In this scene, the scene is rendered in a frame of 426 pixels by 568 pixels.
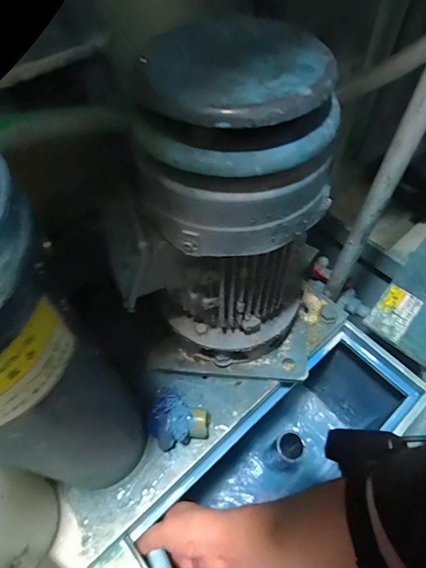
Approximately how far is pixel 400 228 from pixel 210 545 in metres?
0.688

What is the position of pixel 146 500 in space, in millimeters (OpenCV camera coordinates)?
(-77, 252, 417)

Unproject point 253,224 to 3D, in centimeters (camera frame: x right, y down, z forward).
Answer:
(3.1, -4.6, 28.0)

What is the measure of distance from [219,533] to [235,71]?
44.1cm

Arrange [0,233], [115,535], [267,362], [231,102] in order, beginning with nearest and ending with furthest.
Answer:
[0,233]
[231,102]
[115,535]
[267,362]

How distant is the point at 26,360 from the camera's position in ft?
0.616

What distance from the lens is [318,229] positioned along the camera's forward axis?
756 mm

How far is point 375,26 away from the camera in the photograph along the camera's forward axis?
496mm

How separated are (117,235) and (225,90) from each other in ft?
0.549

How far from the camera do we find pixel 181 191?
0.265m

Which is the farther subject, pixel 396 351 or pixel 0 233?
pixel 396 351

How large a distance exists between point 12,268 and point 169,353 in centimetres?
38.0

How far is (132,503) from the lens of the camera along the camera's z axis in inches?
16.31

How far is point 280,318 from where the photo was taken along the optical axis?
18.31 inches

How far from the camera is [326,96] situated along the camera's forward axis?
9.36 inches

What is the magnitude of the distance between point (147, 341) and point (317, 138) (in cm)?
37.0

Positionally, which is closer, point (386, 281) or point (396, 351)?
point (396, 351)

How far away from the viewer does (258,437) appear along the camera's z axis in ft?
2.431

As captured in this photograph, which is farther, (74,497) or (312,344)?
(312,344)

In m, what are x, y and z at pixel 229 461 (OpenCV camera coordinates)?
(0.034, 0.356, 0.719)

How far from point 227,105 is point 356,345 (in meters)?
0.446

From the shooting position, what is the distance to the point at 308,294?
1.871 ft

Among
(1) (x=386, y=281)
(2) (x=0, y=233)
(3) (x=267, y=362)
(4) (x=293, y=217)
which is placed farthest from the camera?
(1) (x=386, y=281)
